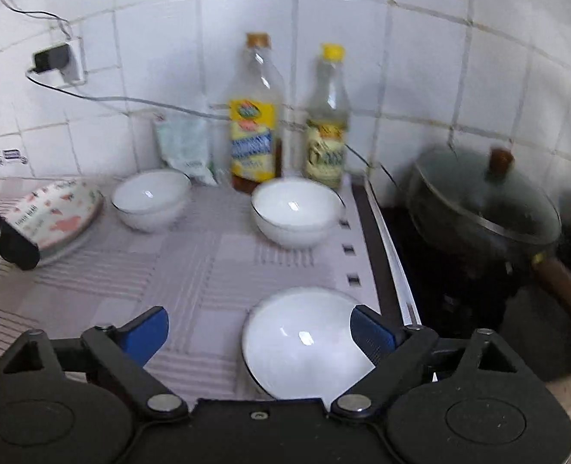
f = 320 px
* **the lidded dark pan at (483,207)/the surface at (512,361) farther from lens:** the lidded dark pan at (483,207)
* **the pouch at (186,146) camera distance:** 19.4 in
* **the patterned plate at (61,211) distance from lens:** 17.0 in
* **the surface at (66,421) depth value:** 1.7 in
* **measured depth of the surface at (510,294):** 15.6 in
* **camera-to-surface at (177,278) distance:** 14.5 in
